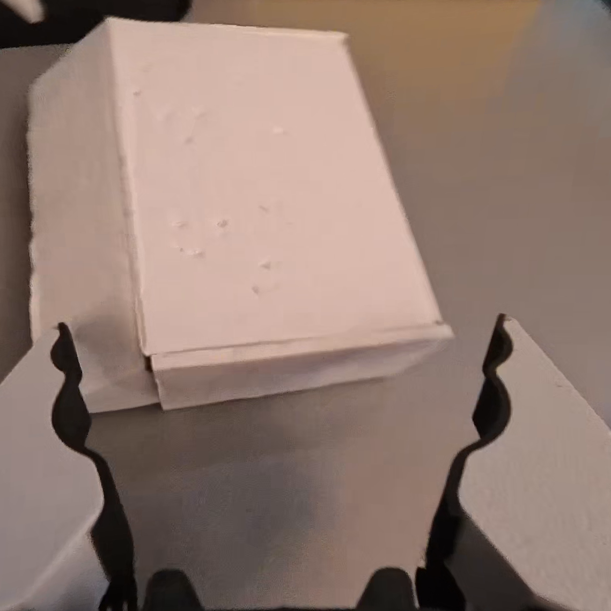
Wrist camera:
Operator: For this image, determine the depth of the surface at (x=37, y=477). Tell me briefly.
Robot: Somewhere near 71 mm.
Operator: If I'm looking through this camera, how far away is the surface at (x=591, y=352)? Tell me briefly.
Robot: The depth is 240 mm.
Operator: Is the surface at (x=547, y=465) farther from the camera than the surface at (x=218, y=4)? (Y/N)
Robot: N
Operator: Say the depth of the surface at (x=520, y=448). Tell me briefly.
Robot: 80 mm from the camera.
